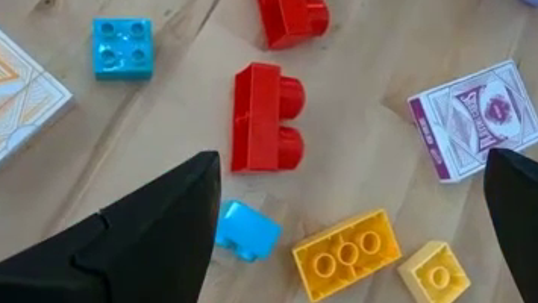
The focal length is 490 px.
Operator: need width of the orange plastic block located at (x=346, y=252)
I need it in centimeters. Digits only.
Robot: 3.4
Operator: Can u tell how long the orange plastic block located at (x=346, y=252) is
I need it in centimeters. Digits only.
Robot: 6.2
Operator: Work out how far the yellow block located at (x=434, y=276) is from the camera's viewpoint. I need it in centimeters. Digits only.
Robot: 31.2
